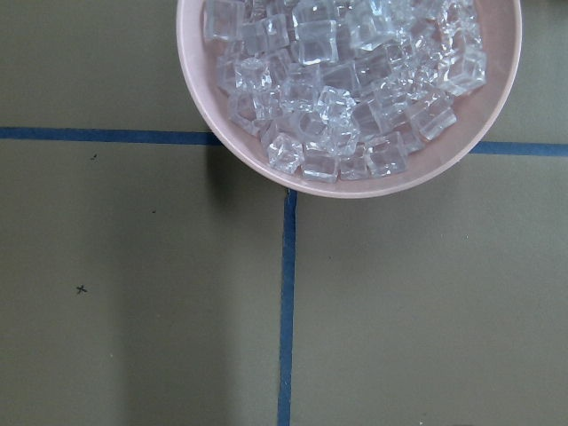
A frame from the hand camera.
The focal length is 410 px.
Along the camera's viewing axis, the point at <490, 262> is 338 mm out.
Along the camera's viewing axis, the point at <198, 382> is 336 mm out.
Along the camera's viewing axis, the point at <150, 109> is 334 mm out.
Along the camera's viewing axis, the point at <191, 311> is 336 mm out.
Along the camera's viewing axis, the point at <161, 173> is 335 mm out.
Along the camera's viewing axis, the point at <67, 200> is 334 mm out.
